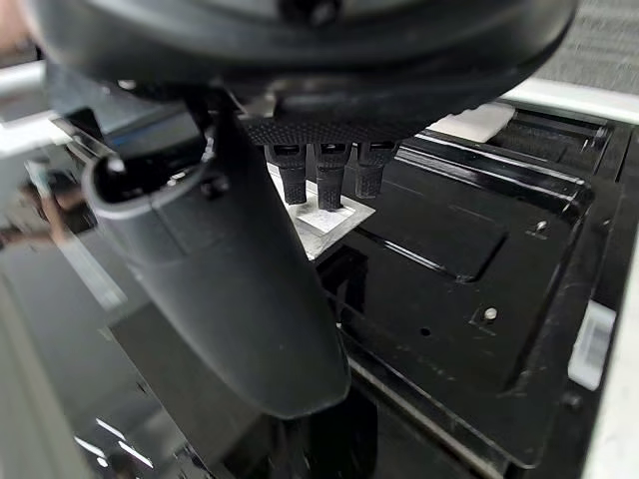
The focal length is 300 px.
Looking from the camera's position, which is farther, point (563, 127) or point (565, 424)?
point (563, 127)

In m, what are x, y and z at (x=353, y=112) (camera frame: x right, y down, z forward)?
(0.005, -0.024, 0.054)

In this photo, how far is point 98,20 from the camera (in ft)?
0.121

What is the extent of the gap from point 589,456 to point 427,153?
0.787 ft

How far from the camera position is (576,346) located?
0.463 feet

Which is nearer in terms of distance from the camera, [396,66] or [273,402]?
[396,66]

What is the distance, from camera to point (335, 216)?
16.8 centimetres

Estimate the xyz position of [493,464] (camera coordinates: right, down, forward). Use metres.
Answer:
(0.065, 0.084, 0.114)

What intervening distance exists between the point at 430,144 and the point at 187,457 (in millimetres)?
290

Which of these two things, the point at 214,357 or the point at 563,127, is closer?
the point at 214,357

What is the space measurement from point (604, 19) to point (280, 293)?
628 mm

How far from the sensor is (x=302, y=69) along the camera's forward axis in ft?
0.142

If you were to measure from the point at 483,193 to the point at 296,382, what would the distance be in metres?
0.233

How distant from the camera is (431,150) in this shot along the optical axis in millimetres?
282

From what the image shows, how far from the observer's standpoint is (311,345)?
7.3cm

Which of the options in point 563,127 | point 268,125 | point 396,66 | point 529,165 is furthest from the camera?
point 563,127

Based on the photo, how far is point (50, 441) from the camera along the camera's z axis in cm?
12.4

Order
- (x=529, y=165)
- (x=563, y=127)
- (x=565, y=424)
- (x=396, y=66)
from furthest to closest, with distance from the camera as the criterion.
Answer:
1. (x=563, y=127)
2. (x=529, y=165)
3. (x=565, y=424)
4. (x=396, y=66)

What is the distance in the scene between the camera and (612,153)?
0.308 meters

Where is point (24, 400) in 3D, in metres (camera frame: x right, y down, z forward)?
(-0.141, 0.073, 0.137)

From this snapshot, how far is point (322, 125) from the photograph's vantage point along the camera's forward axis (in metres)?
0.069

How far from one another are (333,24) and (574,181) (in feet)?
0.885
